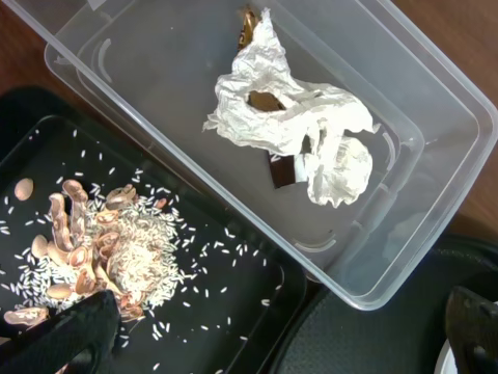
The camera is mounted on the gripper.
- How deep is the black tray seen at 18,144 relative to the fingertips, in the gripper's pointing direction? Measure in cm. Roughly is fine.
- Approximately 19cm.
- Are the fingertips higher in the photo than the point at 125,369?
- Yes.
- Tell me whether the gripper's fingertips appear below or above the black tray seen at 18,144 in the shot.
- In the shot, the gripper's fingertips are below the black tray seen at 18,144.
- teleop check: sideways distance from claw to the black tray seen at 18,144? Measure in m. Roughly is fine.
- 0.22m to the left, approximately.
